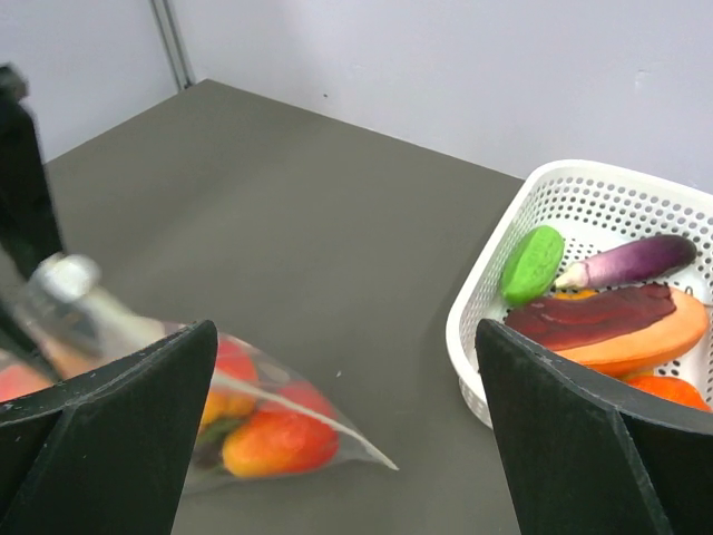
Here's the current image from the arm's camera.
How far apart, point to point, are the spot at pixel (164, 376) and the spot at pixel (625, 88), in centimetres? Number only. 57.3
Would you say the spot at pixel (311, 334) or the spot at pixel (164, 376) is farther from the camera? spot at pixel (311, 334)
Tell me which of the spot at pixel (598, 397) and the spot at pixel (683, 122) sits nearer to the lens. spot at pixel (598, 397)
